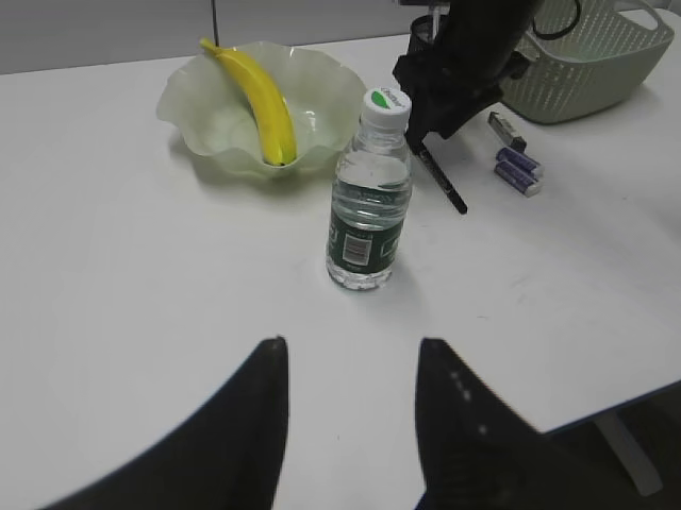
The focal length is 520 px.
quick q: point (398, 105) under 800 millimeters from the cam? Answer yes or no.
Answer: yes
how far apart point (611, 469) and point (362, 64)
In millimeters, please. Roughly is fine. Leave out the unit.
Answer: 919
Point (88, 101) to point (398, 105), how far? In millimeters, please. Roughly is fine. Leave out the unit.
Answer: 417
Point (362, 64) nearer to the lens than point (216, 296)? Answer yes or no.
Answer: no
